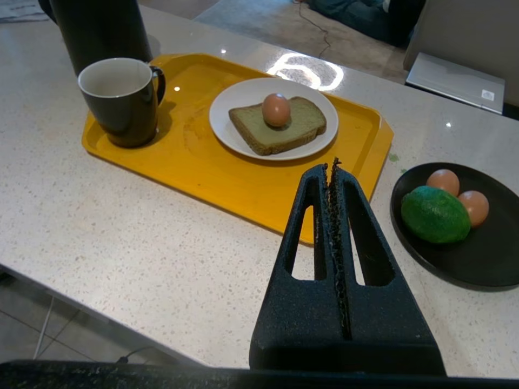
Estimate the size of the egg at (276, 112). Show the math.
Real size ≈ 5.0 cm
Endpoints: (276, 93), (276, 126)
Apparent size = 126 - 93 = 33 px
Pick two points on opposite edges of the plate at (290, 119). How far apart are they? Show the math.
Real size ≈ 20.2 cm
Endpoints: (209, 119), (338, 119)
Apparent size = 338 - 209 = 129 px
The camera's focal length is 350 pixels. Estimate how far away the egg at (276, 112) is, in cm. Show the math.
Depth = focal length * real size / apparent size = 350 * 5.0 / 33 = 53.0 cm
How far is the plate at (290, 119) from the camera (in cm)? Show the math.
Depth = focal length * real size / apparent size = 350 * 20.2 / 129 = 54.8 cm
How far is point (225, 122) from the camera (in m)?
0.538
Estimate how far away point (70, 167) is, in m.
0.471
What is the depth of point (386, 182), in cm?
51.1
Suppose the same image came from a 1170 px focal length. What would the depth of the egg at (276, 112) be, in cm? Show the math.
Depth = focal length * real size / apparent size = 1170 * 5.0 / 33 = 177.3 cm
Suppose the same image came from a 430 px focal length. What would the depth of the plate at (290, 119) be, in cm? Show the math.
Depth = focal length * real size / apparent size = 430 * 20.2 / 129 = 67.3 cm
